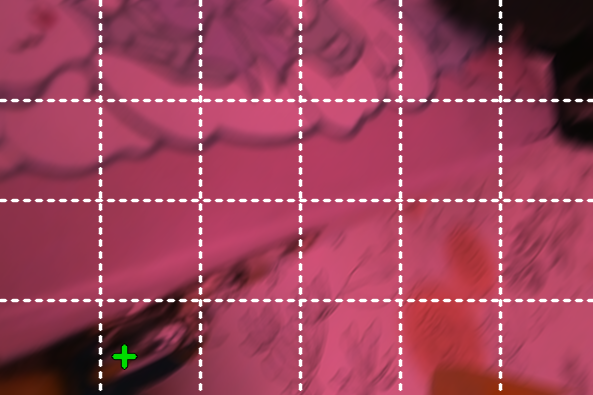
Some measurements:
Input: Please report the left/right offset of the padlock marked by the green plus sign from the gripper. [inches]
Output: left: 0.8
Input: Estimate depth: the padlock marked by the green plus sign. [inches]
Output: 3.5
